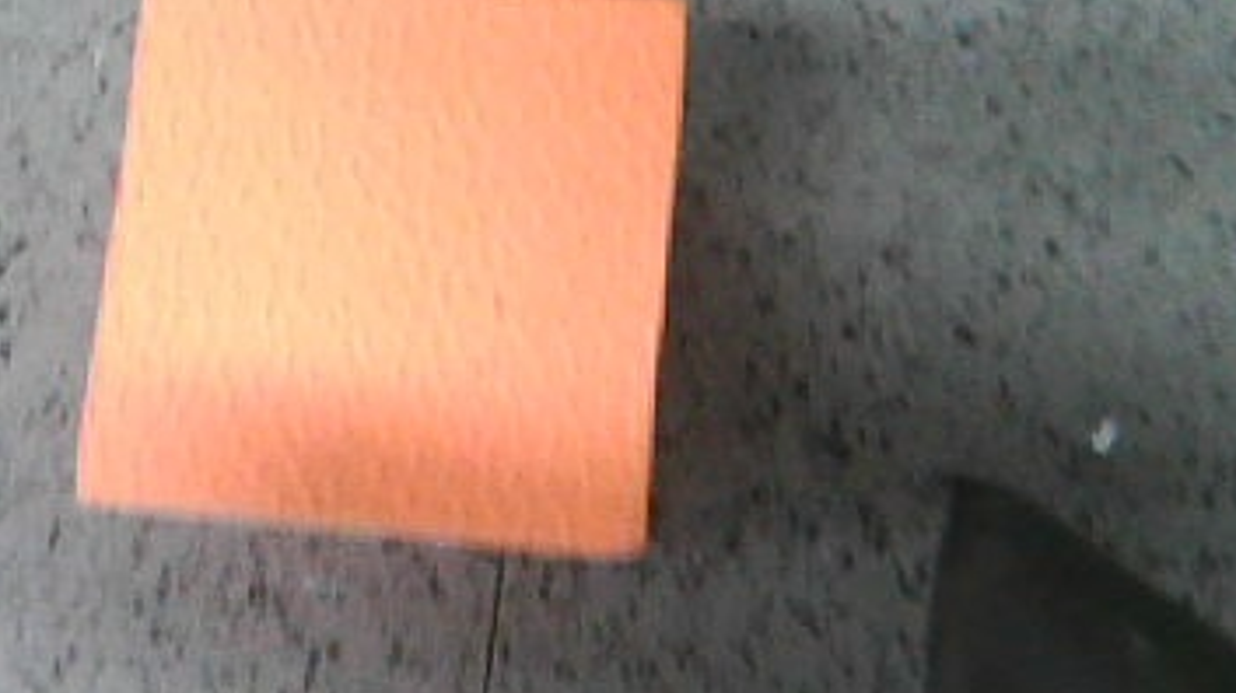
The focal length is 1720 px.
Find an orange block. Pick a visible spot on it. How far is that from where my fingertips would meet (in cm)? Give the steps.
Where the fingertips would meet: pixel (414, 638), depth ≈ 11.7 cm
Orange block: pixel (400, 180), depth ≈ 18.7 cm
Ahead = object depth - fingertip depth = 18.7 - 11.7 = 7.0 cm
Right of the fingertips ≈ 0.0 cm
Down from the fingertips ≈ -3.0 cm
Straight-line distance = √(ahead² + right² + down²) = √(7.0² + 0.0² + (-3.0)²) = 7.6 cm
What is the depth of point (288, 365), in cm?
18.3
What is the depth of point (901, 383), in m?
0.239
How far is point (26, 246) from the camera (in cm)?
24.9
